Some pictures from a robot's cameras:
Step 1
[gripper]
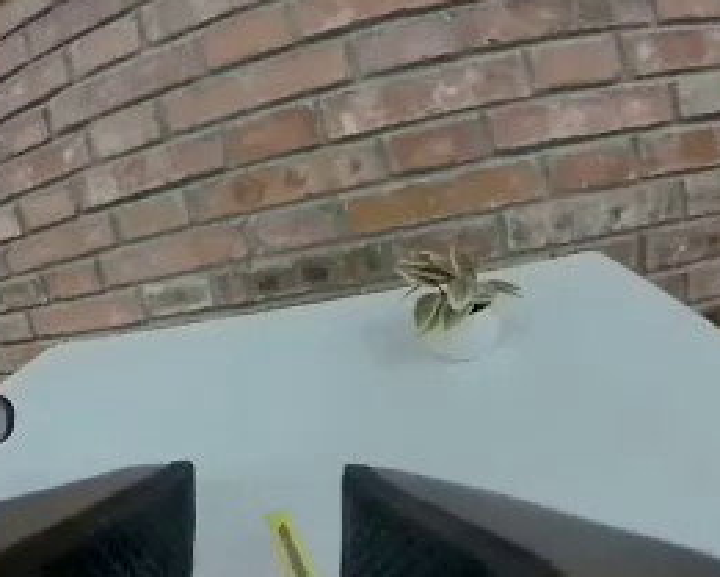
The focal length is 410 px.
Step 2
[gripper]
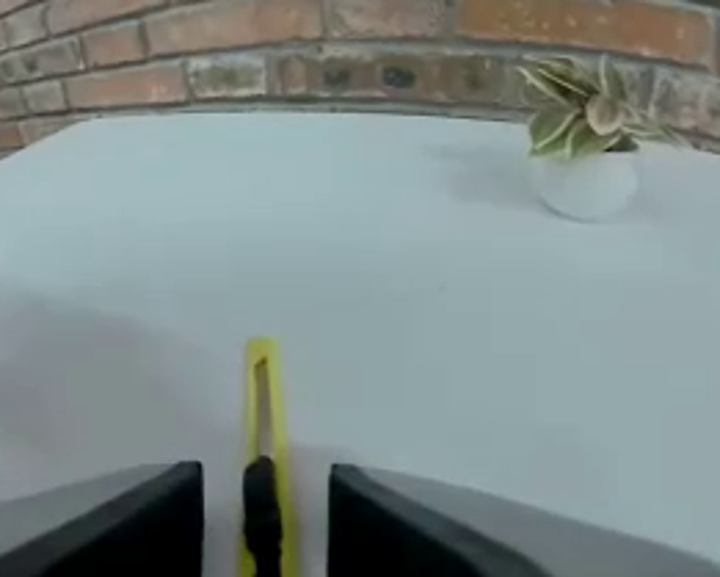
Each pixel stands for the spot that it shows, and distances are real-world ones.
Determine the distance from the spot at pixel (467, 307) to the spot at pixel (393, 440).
7.3 centimetres
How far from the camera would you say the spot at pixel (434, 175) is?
28.8 centimetres
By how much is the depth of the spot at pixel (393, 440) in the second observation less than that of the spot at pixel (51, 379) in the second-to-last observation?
30.0 centimetres
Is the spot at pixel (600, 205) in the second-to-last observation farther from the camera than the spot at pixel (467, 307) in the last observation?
yes
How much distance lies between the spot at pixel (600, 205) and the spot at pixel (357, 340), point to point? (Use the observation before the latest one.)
32.8 centimetres
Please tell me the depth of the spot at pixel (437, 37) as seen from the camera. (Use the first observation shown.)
41.5 centimetres
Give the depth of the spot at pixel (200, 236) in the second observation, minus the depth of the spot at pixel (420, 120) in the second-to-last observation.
-21.0 centimetres
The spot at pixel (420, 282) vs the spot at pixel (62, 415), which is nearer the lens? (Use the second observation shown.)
the spot at pixel (62, 415)
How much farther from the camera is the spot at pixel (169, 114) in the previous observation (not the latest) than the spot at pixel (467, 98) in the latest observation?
6.9 centimetres
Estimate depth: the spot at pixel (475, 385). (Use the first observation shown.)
30.7 centimetres
